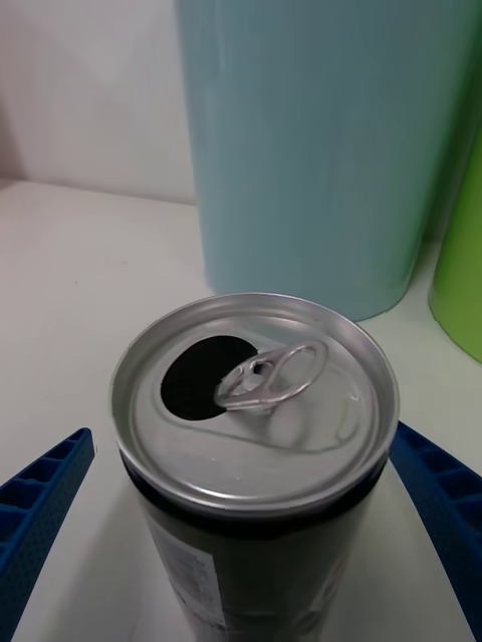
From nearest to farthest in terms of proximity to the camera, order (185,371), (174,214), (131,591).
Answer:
(185,371) → (131,591) → (174,214)

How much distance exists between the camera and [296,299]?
0.295ft

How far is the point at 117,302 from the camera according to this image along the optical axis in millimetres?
273

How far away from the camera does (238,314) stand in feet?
0.29

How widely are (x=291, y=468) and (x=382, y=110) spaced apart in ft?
0.54

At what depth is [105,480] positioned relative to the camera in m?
0.17

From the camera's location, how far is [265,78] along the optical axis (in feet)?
0.54

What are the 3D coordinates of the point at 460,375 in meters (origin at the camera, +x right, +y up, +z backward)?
(0.119, -0.027, -0.208)

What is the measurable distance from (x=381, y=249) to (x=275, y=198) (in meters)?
0.07

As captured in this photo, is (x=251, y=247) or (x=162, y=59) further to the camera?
(x=162, y=59)

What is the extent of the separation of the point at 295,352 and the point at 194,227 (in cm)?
30.2

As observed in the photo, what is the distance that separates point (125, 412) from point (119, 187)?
0.41 m

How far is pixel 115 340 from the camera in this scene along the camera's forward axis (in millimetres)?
241

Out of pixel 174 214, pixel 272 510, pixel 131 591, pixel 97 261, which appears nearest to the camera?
pixel 272 510

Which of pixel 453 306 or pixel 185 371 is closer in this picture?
pixel 185 371

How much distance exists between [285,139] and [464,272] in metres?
0.12

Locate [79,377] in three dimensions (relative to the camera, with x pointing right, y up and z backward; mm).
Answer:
(-87, -30, -218)

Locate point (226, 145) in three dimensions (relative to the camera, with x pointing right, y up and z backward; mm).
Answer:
(-5, 88, -194)

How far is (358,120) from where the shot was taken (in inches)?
6.61

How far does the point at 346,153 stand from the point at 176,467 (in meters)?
0.16

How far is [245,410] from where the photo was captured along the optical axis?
70mm

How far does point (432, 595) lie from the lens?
13.2cm
